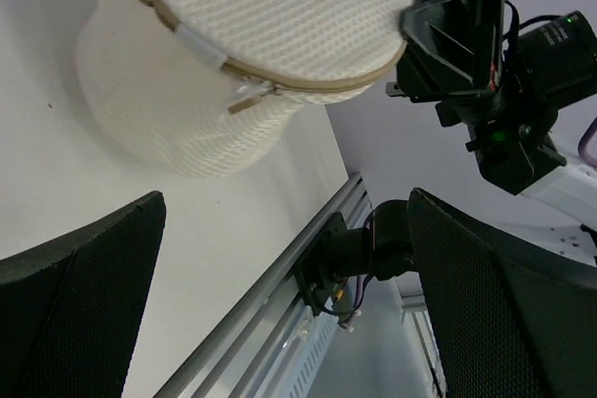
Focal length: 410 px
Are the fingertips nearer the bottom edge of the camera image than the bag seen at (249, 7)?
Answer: Yes.
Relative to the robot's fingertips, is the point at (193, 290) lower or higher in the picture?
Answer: Lower.
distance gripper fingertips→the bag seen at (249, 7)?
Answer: About 90 millimetres.
